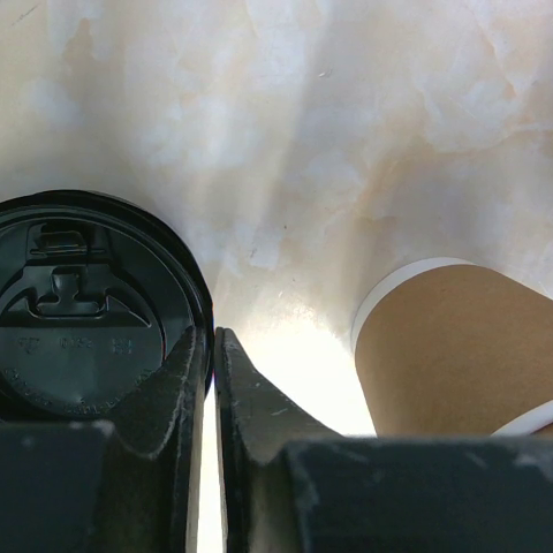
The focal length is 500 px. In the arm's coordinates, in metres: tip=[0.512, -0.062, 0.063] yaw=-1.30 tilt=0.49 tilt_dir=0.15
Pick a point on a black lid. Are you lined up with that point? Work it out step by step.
Black lid: pixel (59, 294)
Going straight down, the gripper lands at: (206, 321)
Gap right in the image ≈ -0.046 m
Gap up in the image ≈ 0.009 m
Image right, in the arm's axes = (cos(yaw), sin(yaw)) = (cos(-1.30), sin(-1.30)) = (0.267, -0.964)
Image up, in the arm's axes = (-sin(yaw), cos(yaw)) = (0.964, 0.267)
Move = gap right * image right + gap up * image up = -0.046 * (0.267, -0.964) + 0.009 * (0.964, 0.267) = (-0.004, 0.047) m
Goal = tip + move = (0.512, -0.062) + (-0.004, 0.047) = (0.508, -0.015) m
Distance to move = sqrt((-0.004)^2 + 0.047^2) = 0.047 m
Lined up (within 0.02 m)? 0.047 >= 0.02, so no
